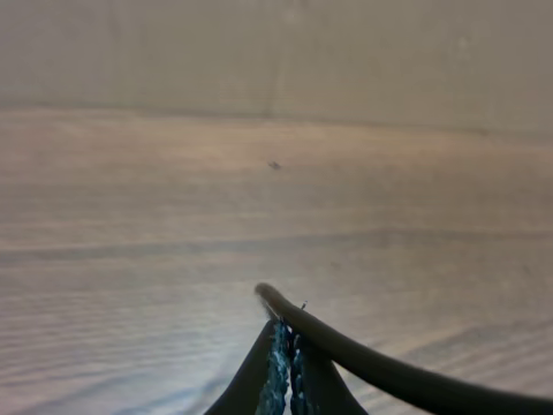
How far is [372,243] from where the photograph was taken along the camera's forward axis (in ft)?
1.066

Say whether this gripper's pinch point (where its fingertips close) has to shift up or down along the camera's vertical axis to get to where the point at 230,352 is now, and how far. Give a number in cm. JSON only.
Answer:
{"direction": "down", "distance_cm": 5.9}

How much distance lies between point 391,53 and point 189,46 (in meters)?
0.202

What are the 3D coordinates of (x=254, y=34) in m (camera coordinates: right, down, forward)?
(-0.020, -0.159, 0.345)

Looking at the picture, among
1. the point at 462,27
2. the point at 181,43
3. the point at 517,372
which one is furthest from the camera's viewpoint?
the point at 462,27

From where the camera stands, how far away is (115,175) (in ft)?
1.053

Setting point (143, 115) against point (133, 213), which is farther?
point (143, 115)

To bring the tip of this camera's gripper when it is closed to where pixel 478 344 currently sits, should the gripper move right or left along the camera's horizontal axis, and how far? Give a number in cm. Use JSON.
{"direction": "right", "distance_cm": 15.2}

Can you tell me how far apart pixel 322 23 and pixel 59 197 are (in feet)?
0.892

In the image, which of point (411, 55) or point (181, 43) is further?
point (411, 55)

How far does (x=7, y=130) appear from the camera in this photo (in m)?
0.331

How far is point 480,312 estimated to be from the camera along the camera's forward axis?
298mm

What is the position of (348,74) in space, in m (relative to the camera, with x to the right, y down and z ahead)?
(0.076, -0.141, 0.392)

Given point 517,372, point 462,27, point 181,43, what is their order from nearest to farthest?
point 517,372 → point 181,43 → point 462,27

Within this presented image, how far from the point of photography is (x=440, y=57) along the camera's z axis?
0.396 m

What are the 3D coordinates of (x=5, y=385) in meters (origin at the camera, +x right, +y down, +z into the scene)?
(-0.147, 0.097, 0.209)

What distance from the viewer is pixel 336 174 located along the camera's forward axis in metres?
0.376

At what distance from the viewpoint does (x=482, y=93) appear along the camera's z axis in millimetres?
445

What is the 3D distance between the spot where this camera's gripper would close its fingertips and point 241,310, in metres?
0.174

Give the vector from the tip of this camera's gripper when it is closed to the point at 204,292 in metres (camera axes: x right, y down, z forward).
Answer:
(-0.054, 0.026, 0.172)

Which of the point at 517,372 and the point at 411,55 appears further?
the point at 411,55

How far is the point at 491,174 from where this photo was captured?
430 mm

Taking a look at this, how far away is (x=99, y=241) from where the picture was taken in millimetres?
277

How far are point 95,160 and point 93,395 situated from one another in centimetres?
19.2

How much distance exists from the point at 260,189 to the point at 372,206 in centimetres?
10.8

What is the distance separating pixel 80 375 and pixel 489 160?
465mm

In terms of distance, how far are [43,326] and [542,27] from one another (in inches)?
20.95
